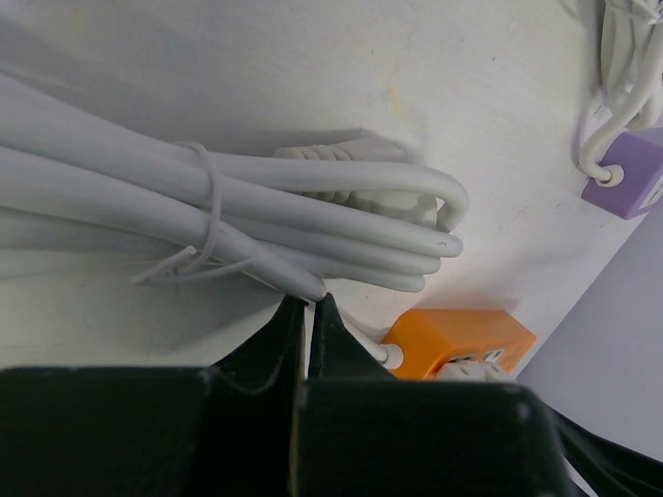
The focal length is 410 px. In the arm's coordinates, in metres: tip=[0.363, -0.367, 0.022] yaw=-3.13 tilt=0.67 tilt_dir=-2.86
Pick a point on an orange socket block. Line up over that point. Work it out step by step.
Orange socket block: pixel (433, 337)
Where the gripper would land: (302, 287)
Gap right in the picture ~ 0.065 m
Gap up in the picture ~ -0.060 m
Picture right, in the arm's axes = (cos(yaw), sin(yaw)) = (cos(-3.13), sin(-3.13)) = (-1.000, -0.012)
Picture up, in the arm's axes = (-sin(yaw), cos(yaw)) = (0.012, -1.000)
Move = gap right * picture right + gap up * picture up = 0.065 * (-1.000, -0.012) + (-0.060) * (0.012, -1.000) = (-0.066, 0.059) m
New position = tip + move = (0.363, -0.367) + (-0.066, 0.059) = (0.297, -0.308) m
Distance to move = sqrt((-0.066)**2 + 0.059**2) = 0.089 m
Lined up to begin with (within 0.02 m)? 0.089 >= 0.02, so no
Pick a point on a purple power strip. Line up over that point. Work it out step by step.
Purple power strip: pixel (636, 150)
Where the gripper would land: (302, 287)
Gap right in the picture ~ 0.231 m
Gap up in the picture ~ -0.004 m
Picture right, in the arm's axes = (cos(yaw), sin(yaw)) = (cos(-3.13), sin(-3.13)) = (-1.000, -0.012)
Picture up, in the arm's axes = (-sin(yaw), cos(yaw)) = (0.012, -1.000)
Move = gap right * picture right + gap up * picture up = 0.231 * (-1.000, -0.012) + (-0.004) * (0.012, -1.000) = (-0.231, 0.001) m
New position = tip + move = (0.363, -0.367) + (-0.231, 0.001) = (0.132, -0.366) m
Distance to move = sqrt((-0.231)**2 + 0.001**2) = 0.231 m
Lined up to begin with (within 0.02 m)? 0.231 >= 0.02, so no
